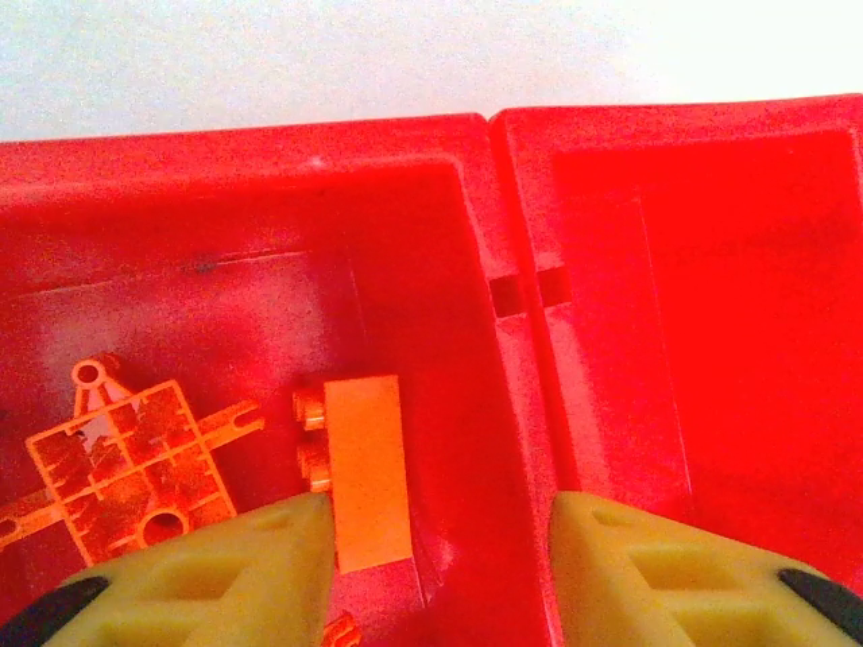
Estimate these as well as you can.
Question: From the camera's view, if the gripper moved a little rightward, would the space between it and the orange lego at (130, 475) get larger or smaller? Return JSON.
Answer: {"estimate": "larger"}

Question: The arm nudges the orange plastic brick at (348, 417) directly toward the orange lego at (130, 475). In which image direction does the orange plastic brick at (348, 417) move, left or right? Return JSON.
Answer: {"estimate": "left"}

